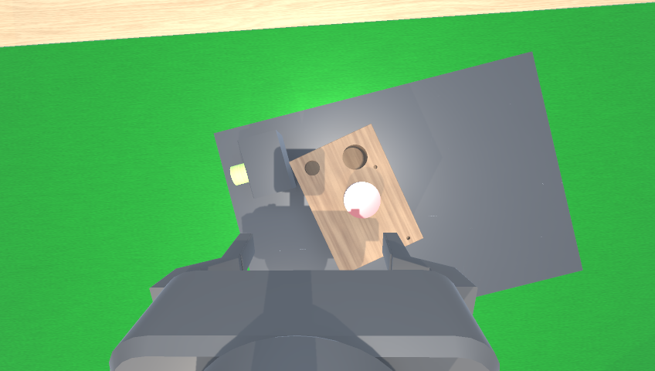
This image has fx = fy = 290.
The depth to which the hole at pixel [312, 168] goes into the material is 14 millimetres.
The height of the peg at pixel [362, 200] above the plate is 10 millimetres.
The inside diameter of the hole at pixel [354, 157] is 28 millimetres.
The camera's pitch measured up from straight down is 2 deg.
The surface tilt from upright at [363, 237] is 90 deg.
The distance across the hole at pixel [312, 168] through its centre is 17 millimetres.
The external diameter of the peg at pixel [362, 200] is 40 millimetres.
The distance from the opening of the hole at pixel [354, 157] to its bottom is 34 millimetres.
